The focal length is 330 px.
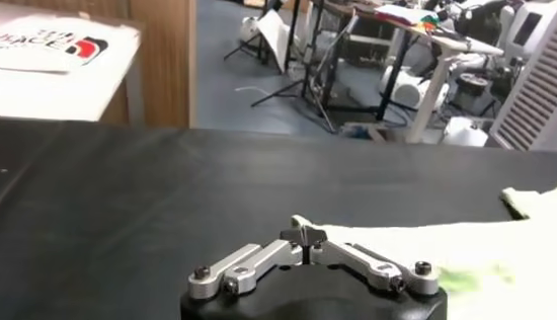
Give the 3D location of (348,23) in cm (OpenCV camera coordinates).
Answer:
(43.2, -83.4, 200.9)

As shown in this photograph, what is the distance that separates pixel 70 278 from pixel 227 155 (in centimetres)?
22.4

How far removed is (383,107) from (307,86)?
2.059ft

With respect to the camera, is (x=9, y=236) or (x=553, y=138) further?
(x=553, y=138)

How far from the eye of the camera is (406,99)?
111.08 inches

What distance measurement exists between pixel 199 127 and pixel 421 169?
5.692ft

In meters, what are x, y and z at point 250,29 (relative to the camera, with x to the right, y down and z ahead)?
(-0.300, -1.409, 3.591)

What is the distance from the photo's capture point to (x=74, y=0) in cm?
103.4

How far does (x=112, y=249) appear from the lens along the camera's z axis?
0.981 ft

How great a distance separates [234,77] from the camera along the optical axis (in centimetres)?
284.6

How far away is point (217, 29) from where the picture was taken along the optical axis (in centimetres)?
403.7

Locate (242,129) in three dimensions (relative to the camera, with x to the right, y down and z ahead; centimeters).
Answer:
(-22.6, -19.6, 212.1)

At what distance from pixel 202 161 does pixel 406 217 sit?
264mm

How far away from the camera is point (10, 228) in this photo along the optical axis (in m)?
0.301

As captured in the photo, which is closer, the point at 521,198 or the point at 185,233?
the point at 185,233

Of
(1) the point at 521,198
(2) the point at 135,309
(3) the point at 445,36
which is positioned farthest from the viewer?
(3) the point at 445,36

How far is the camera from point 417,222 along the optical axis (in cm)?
39.8

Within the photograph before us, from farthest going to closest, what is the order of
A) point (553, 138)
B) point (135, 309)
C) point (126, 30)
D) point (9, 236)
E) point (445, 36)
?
point (445, 36) > point (553, 138) > point (126, 30) > point (9, 236) > point (135, 309)

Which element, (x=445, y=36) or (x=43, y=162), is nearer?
(x=43, y=162)

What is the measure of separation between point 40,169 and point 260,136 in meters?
0.273

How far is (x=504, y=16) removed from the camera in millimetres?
1830

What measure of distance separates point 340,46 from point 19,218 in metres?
2.062

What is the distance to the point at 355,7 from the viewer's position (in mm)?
2082
